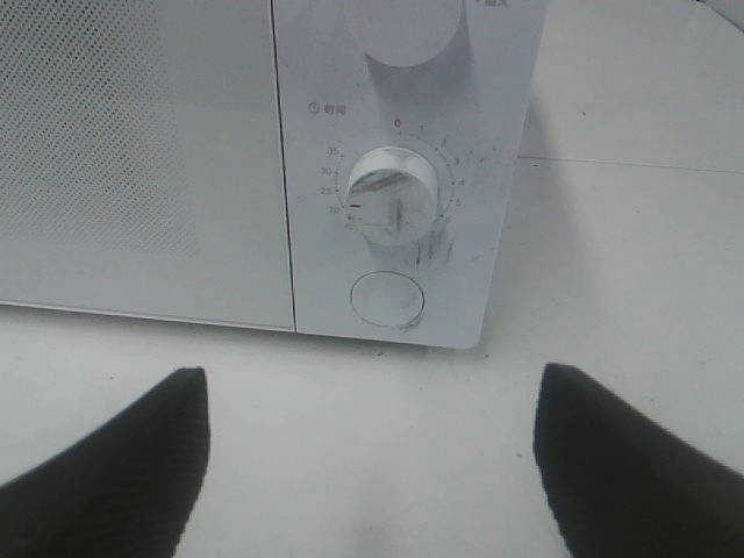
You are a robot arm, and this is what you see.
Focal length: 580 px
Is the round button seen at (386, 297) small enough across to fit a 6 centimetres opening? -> yes
